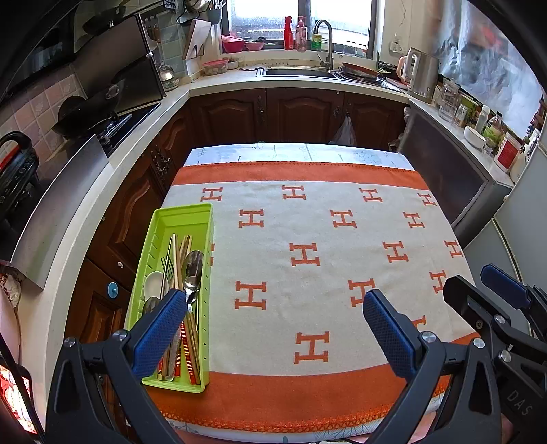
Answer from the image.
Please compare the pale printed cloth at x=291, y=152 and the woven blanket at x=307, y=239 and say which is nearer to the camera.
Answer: the woven blanket
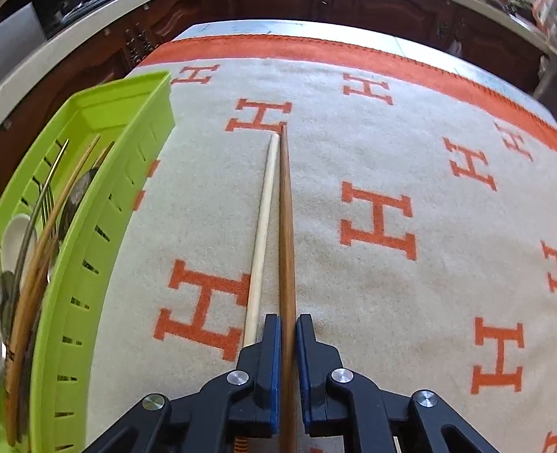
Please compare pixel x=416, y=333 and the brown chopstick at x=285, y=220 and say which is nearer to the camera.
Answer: pixel x=416, y=333
